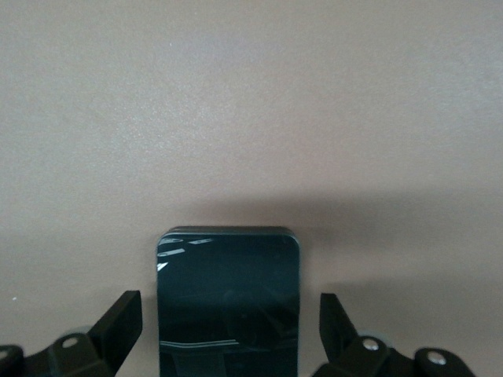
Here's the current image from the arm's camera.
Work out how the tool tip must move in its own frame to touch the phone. Go 0.001 metres to the left, 0.008 metres up and 0.013 metres back.
